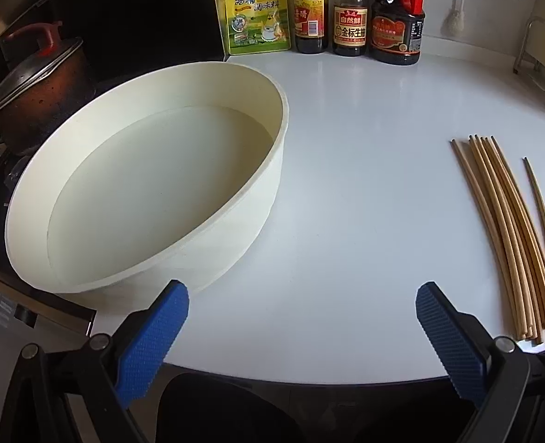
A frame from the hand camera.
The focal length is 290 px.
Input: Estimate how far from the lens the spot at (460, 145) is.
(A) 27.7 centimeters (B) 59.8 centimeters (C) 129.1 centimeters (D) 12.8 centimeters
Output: (A) 27.7 centimeters
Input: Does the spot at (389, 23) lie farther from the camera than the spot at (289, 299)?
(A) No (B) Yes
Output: (B) Yes
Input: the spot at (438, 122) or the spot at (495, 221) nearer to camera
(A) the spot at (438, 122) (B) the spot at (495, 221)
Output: (B) the spot at (495, 221)
